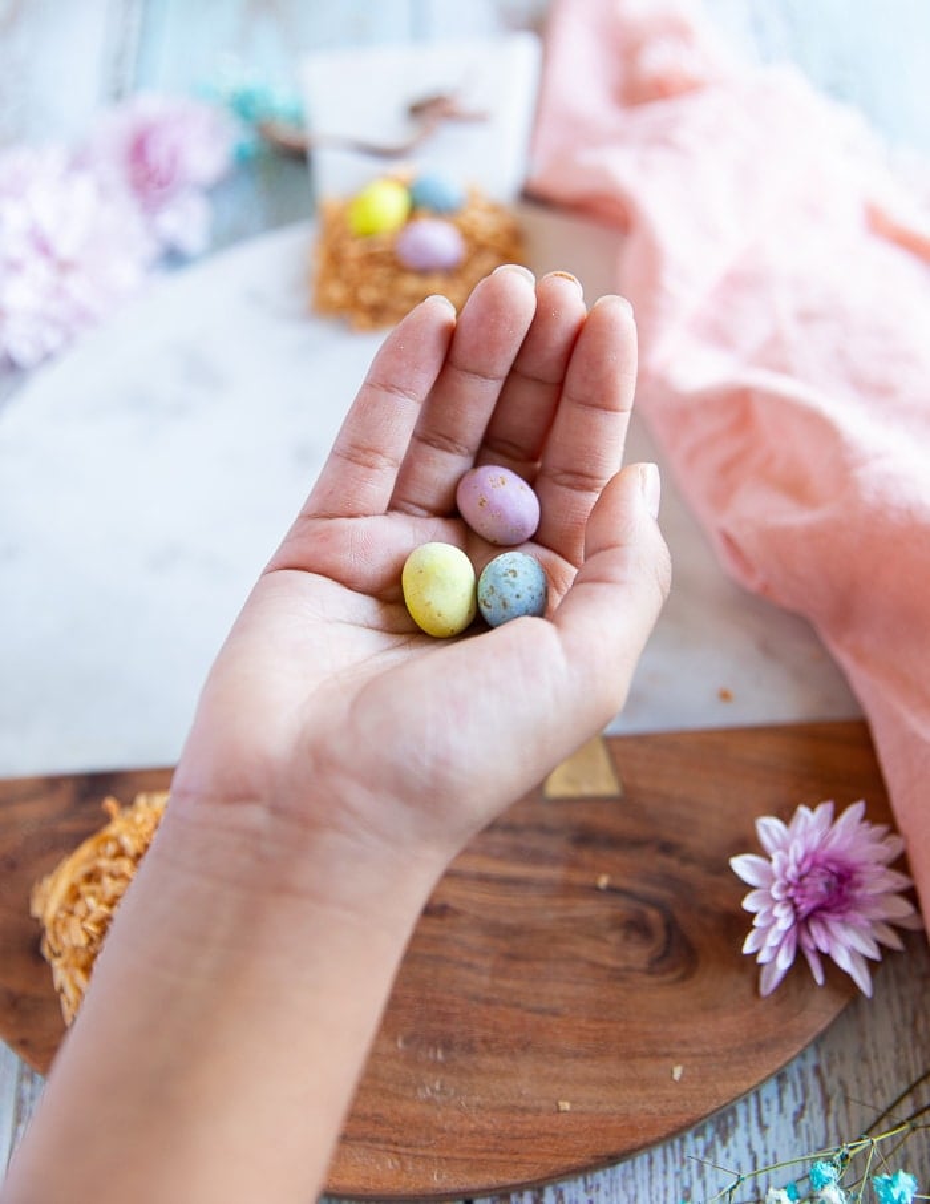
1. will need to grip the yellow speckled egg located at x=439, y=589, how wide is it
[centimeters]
around 1.8 cm
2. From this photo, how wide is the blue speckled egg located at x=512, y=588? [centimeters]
around 1.8 cm
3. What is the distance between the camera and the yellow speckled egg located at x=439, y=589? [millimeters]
around 408 mm
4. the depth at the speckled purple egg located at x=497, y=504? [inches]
around 17.0 in
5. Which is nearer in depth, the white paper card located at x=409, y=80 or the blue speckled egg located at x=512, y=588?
the blue speckled egg
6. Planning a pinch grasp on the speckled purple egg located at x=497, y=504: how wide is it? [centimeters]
around 1.9 cm
